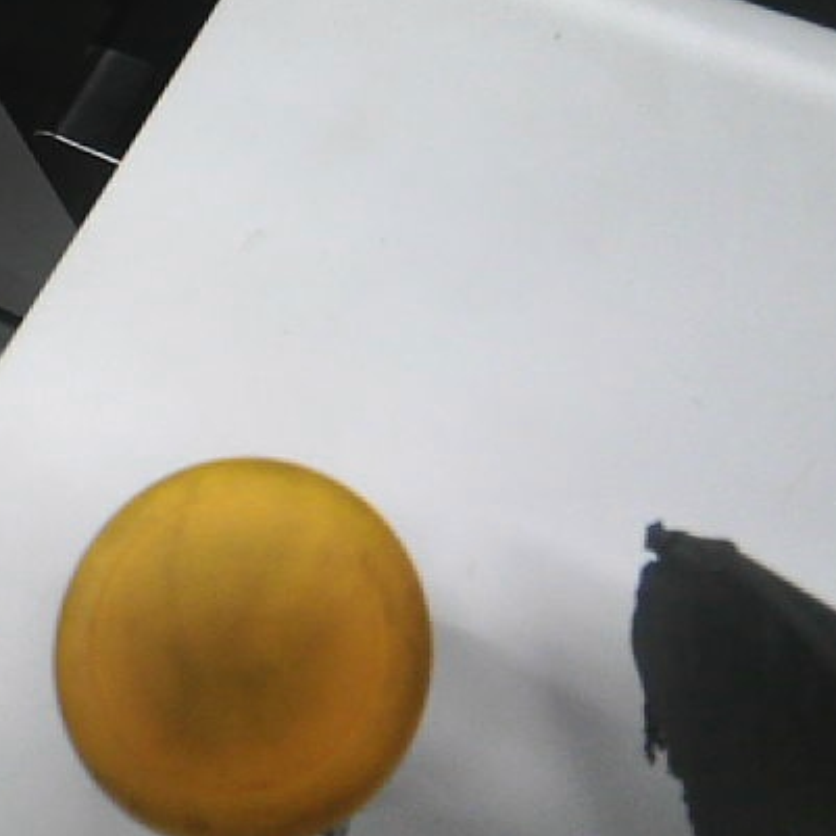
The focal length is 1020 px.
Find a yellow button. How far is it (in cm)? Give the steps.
Pixel: (242, 649)
Endpoints: (57, 654), (430, 654)
Span in the image = 430 − 57 = 373 px
Physical span ≈ 3.7 cm
Depth = focal length × physical span ÷ span in the image = 1020 × 3.7 ÷ 373 = 10.1 cm
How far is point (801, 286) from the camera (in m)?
0.188
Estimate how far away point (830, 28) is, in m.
0.210
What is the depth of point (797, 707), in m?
0.085
